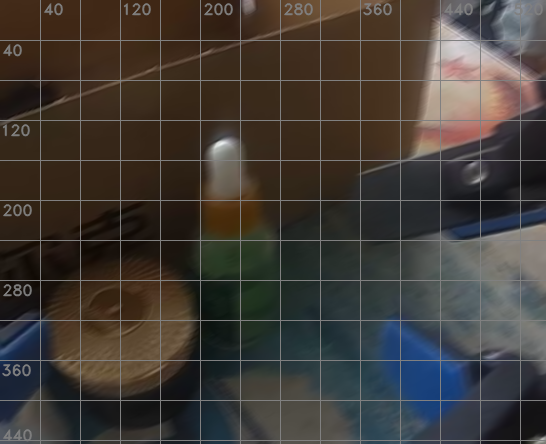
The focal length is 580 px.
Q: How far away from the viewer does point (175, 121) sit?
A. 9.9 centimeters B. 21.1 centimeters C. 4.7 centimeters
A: B. 21.1 centimeters
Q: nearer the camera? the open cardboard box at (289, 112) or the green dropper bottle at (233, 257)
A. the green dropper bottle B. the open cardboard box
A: A. the green dropper bottle
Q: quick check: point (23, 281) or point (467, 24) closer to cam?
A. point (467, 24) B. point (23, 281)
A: B. point (23, 281)
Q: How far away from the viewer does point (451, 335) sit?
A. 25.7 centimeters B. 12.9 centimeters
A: A. 25.7 centimeters
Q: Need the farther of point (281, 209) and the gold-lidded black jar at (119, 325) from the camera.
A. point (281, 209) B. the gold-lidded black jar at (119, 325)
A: A. point (281, 209)
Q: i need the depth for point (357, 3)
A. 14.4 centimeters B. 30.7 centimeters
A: B. 30.7 centimeters
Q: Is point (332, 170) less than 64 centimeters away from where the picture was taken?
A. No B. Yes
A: B. Yes
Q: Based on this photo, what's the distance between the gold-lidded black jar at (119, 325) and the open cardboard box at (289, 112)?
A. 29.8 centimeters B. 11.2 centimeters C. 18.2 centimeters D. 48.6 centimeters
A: B. 11.2 centimeters
